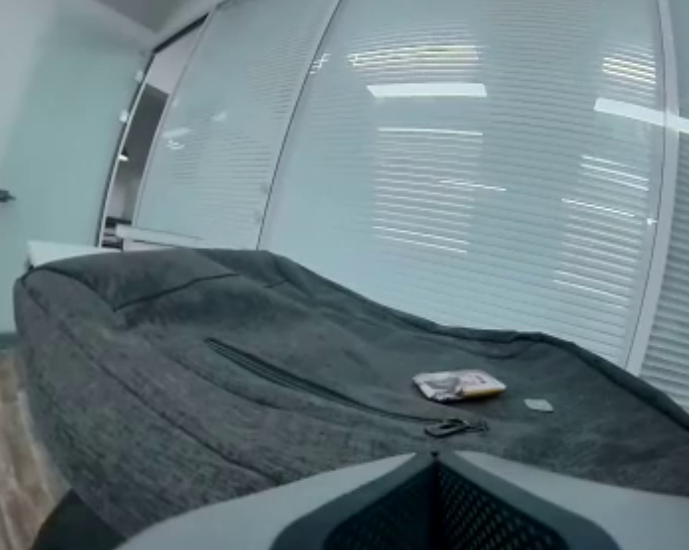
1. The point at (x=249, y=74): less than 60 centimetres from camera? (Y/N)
N
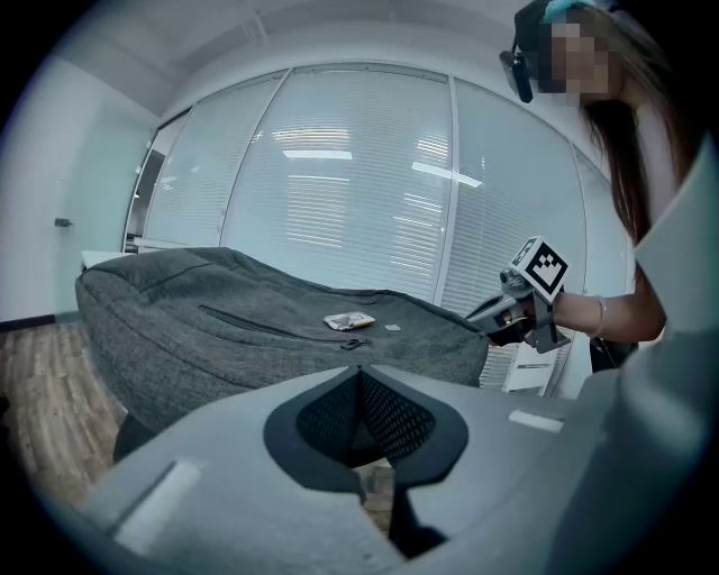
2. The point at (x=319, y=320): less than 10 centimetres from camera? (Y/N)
N
